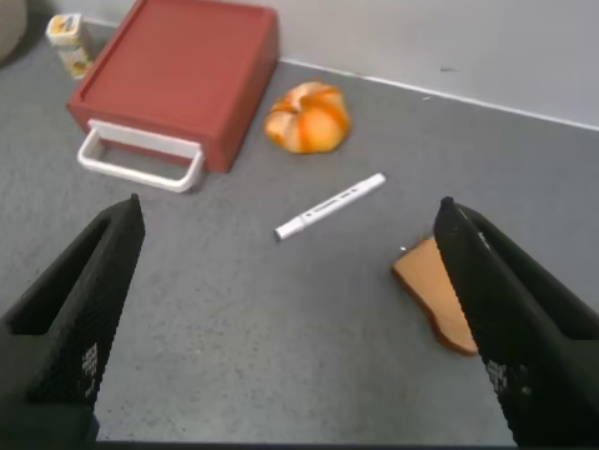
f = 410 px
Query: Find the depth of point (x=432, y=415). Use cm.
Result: 38.2 cm
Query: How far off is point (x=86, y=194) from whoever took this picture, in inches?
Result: 19.1 in
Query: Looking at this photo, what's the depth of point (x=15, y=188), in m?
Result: 0.488 m
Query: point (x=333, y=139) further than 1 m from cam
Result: No
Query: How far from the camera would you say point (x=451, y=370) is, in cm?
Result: 40.0 cm
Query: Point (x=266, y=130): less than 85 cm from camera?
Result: Yes
